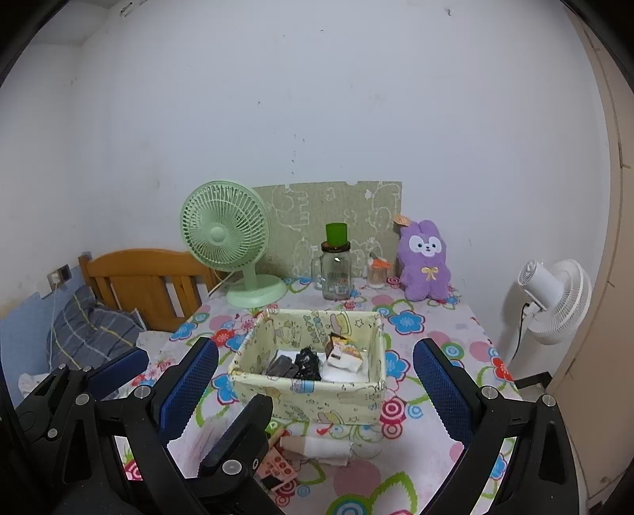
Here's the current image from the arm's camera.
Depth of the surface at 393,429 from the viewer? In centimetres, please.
27.1 centimetres
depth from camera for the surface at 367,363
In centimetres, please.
36.3 centimetres
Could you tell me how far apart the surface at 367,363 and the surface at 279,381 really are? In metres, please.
0.164 metres
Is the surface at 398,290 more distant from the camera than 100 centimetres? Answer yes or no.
No
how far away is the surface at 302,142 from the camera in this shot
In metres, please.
0.597 metres
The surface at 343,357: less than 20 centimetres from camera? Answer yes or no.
No
